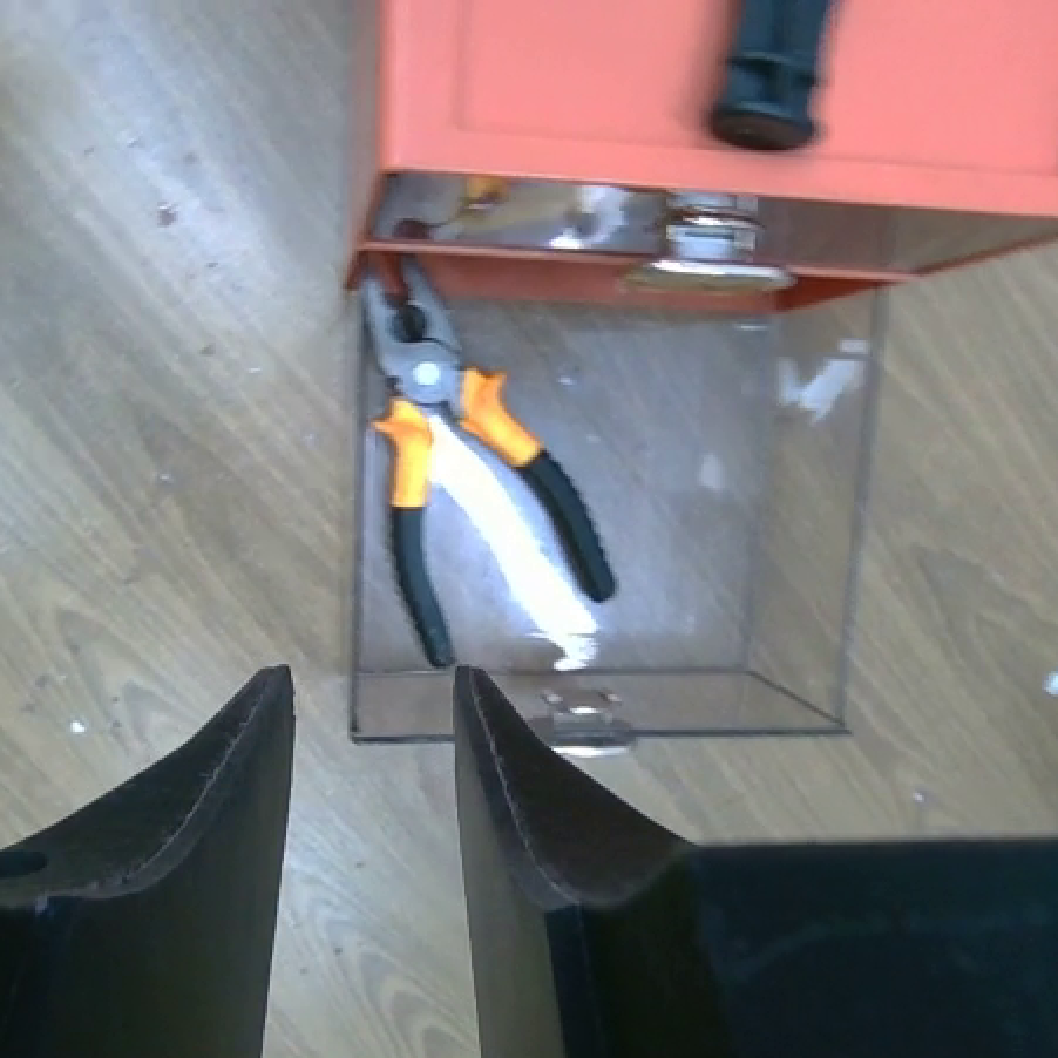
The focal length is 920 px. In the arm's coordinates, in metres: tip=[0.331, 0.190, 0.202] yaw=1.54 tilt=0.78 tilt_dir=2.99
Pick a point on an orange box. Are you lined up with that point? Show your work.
Orange box: at (979, 118)
Where the gripper would land, going straight down: (330, 571)
Gap right in the picture ≈ 0.131 m
Gap up in the picture ≈ 0.108 m
Picture right, in the arm's axes = (cos(yaw), sin(yaw)) = (cos(1.54), sin(1.54)) = (0.031, 1.000)
Picture up, in the arm's axes = (-sin(yaw), cos(yaw)) = (-1.000, 0.031)
Move = gap right × picture right + gap up × picture up = 0.131 × (0.031, 1.000) + 0.108 × (-1.000, 0.031) = (-0.104, 0.134) m
New position = tip + move = (0.331, 0.190) + (-0.104, 0.134) = (0.227, 0.324) m
Length of the move = √((-0.104)² + 0.134²) = 0.170 m
Lined up (within 0.02 m)? 0.170 ≥ 0.02, so no
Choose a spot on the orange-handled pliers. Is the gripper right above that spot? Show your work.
Orange-handled pliers: at (416, 346)
Where the gripper would land, going straight down: (330, 571)
Gap right in the picture ≈ 0.029 m
Gap up in the picture ≈ 0.077 m
Picture right, in the arm's axes = (cos(yaw), sin(yaw)) = (cos(1.54), sin(1.54)) = (0.031, 1.000)
Picture up, in the arm's axes = (-sin(yaw), cos(yaw)) = (-1.000, 0.031)
Move = gap right × picture right + gap up × picture up = 0.029 × (0.031, 1.000) + 0.077 × (-1.000, 0.031) = (-0.076, 0.031) m
New position = tip + move = (0.331, 0.190) + (-0.076, 0.031) = (0.255, 0.221) m
Length of the move = √((-0.076)² + 0.031²) = 0.082 m
Lined up (within 0.02 m)? 0.082 ≥ 0.02, so no
